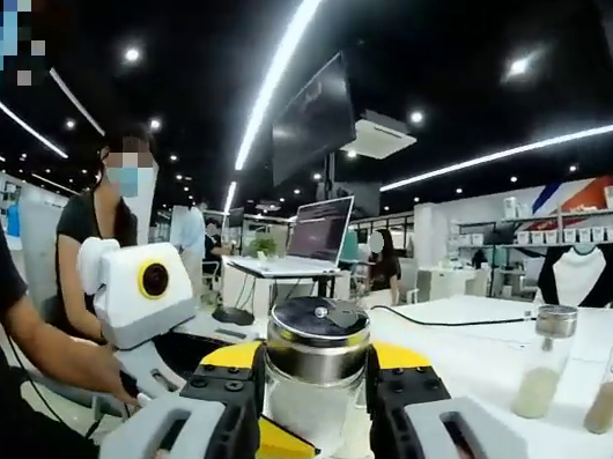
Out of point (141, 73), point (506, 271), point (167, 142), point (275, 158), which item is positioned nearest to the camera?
point (275, 158)

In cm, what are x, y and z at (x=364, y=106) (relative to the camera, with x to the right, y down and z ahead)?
(78.8, -169.3, 299.8)

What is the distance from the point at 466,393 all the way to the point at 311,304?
0.273 meters

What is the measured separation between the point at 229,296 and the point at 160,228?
4818mm

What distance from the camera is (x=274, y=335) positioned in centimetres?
9.6

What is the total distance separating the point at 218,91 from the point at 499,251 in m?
4.721

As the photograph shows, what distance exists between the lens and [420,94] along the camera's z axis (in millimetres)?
2499

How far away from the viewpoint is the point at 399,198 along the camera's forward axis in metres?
5.659

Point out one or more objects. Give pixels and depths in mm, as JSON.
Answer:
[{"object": "shiny metal cap", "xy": [316, 365], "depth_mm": 85}]

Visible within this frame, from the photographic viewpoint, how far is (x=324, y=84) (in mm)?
741

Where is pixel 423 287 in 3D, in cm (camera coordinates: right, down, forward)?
(168.8, 83.0, 317.0)

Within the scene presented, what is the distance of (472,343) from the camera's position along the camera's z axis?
368 mm

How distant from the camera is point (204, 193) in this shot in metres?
5.907

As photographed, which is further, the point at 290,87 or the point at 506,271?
the point at 506,271

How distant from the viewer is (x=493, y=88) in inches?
75.64

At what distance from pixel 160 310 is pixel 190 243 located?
3077 millimetres

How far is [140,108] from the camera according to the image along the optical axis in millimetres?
2904

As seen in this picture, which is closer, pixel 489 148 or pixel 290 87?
pixel 290 87
